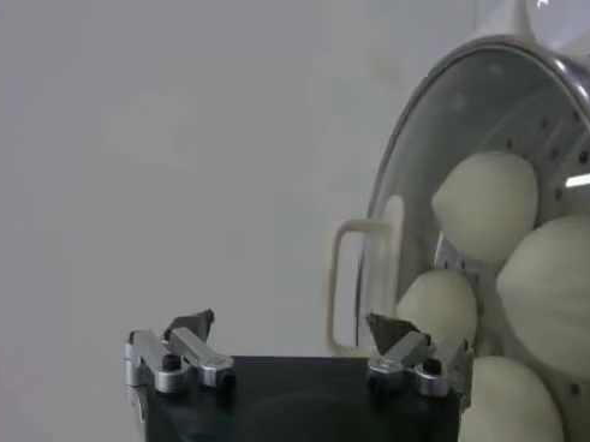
Comparing how far the spot at [51, 275] and the spot at [555, 316] are from the camera, the farther is the spot at [51, 275].
The real-world distance between the spot at [30, 326] and the spot at [553, 177] is approximately 62.7 cm.
In camera coordinates, the spot at [531, 93] has a depth of 25.6 cm.
The camera's distance to the spot at [30, 326] comes out to 53.3 cm.
From the viewpoint of this photo, the spot at [553, 177] is 25.3 cm away.
Taking depth into account, the spot at [93, 280] and the spot at [51, 275] are 5.9 cm apart.
Judging by eye, the spot at [310, 142] is 60.9 cm from the camera.
The spot at [93, 280] sits 54.9 cm from the camera.
